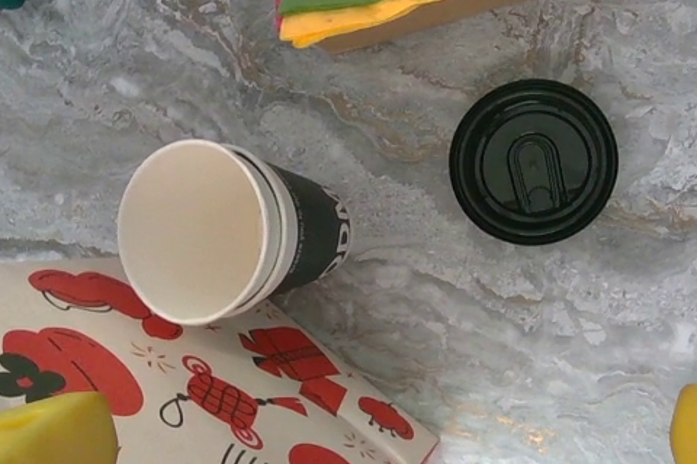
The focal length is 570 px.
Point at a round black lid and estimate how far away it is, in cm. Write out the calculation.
Pixel: (532, 161)
Opposite edges: (449, 163), (617, 163)
Span in pixels = 617 − 449 = 168 px
Actual span ≈ 8.9 cm
Depth = focal length × actual span / span in pixels = 570 × 8.9 / 168 = 30.2 cm
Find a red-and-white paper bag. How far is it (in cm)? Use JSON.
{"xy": [141, 435], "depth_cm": 20.8}
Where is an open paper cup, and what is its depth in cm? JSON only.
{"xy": [219, 231], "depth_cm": 27.5}
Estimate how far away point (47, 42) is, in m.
0.493
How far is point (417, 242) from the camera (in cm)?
36.1
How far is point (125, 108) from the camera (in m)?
0.456
